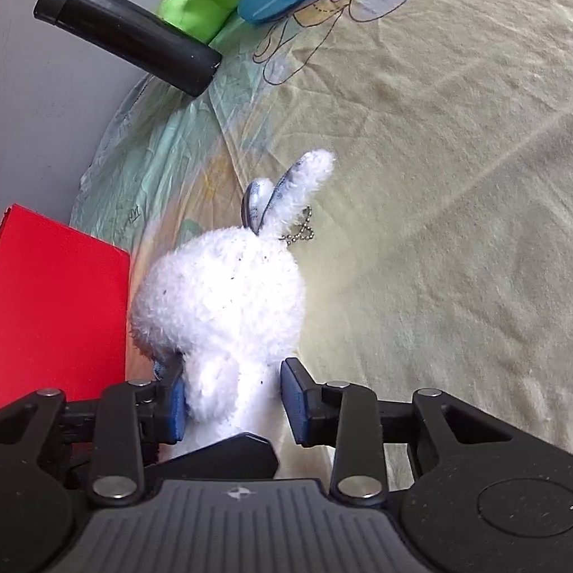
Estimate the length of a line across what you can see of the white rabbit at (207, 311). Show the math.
Real span ≈ 6.4 cm
Edges: (131, 311), (303, 313)
Apparent span = √((303 − 131)² + (313 − 311)²) = 172 px
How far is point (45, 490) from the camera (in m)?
0.051
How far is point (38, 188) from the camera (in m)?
0.856
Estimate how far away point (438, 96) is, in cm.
17.2
